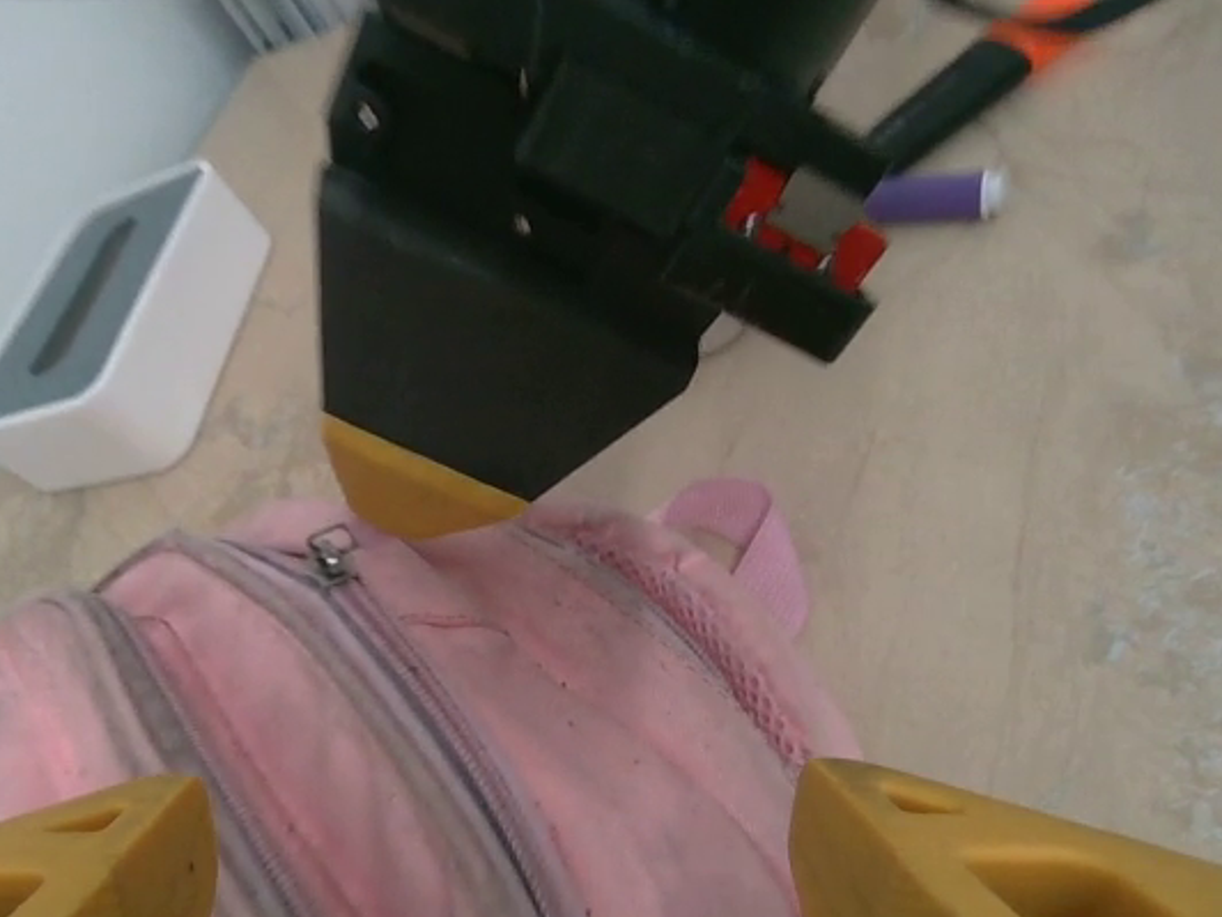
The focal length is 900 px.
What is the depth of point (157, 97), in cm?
76.3
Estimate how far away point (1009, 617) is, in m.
0.240
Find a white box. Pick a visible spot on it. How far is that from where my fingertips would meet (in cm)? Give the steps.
Where the fingertips would meet: pixel (506, 816), depth ≈ 9.3 cm
White box: pixel (95, 384), depth ≈ 42.7 cm
Forward = object depth − fingertip depth = 42.7 − 9.3 = 33.4 cm
Right of the fingertips ≈ -18.9 cm
Down from the fingertips ≈ -8.1 cm
Distance = √(forward² + right² + down²) = √(33.4² + (-18.9)² + (-8.1)²) = 39.2 cm
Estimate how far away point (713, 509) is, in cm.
29.3
